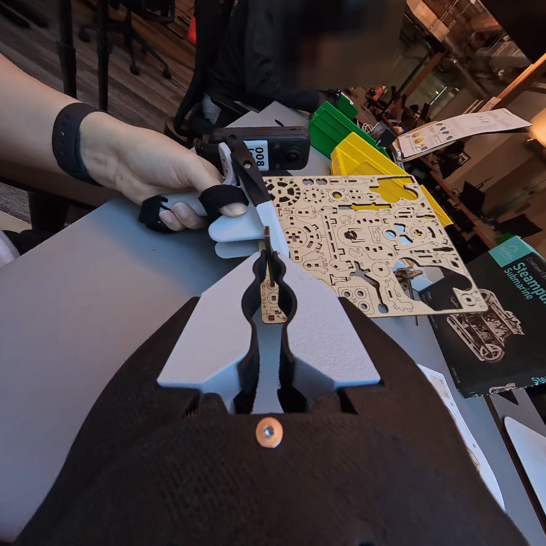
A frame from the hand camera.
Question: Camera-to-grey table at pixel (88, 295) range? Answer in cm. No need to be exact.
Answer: about 17 cm

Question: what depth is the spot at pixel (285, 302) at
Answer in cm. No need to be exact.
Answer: about 10 cm

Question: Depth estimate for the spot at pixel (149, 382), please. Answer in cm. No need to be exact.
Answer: about 6 cm

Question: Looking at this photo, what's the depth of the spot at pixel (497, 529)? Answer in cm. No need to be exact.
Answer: about 4 cm

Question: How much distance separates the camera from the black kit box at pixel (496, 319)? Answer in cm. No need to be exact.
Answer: about 33 cm

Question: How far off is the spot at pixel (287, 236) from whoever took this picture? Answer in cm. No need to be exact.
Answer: about 21 cm

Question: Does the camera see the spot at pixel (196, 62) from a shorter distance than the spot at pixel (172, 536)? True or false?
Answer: false

